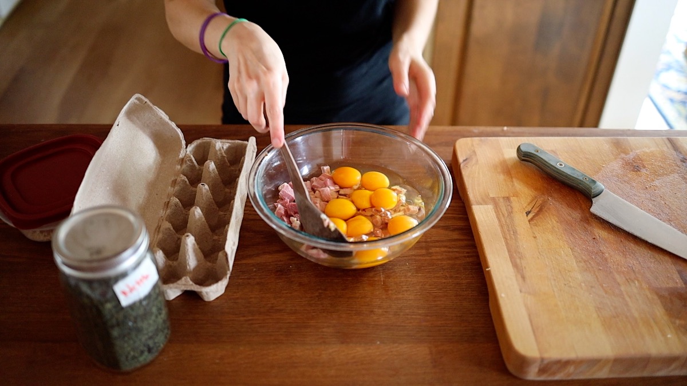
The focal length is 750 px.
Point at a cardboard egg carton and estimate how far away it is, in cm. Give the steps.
Location: (175, 195)
Edge pixels: (119, 115), (229, 275)
Apparent size = sqrt((229 - 119)^2 + (275 - 115)^2) = 194 px
Actual size: about 22.3 cm
Depth = focal length * actual size / apparent size = 750 * 22.3 / 194 = 86.2 cm
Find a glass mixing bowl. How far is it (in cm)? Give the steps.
Location: (360, 157)
Edge pixels: (248, 187), (451, 183)
Apparent size = sqrt((451 - 248)^2 + (187 - 183)^2) = 203 px
Actual size: about 24.8 cm
Depth = focal length * actual size / apparent size = 750 * 24.8 / 203 = 91.6 cm
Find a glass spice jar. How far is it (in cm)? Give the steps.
Location: (111, 286)
Edge pixels: (89, 209), (134, 368)
Apparent size = sqrt((134 - 89)^2 + (368 - 209)^2) = 165 px
Actual size: about 14.8 cm
Depth = focal length * actual size / apparent size = 750 * 14.8 / 165 = 67.3 cm
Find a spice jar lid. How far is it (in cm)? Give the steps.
Location: (99, 242)
Edge pixels: (52, 252), (147, 231)
Apparent size = sqrt((147 - 52)^2 + (252 - 231)^2) = 97 px
Actual size: about 8.4 cm
Depth = focal length * actual size / apparent size = 750 * 8.4 / 97 = 64.9 cm
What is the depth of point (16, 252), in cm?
84.6
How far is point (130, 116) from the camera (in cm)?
88.8
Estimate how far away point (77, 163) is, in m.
0.888
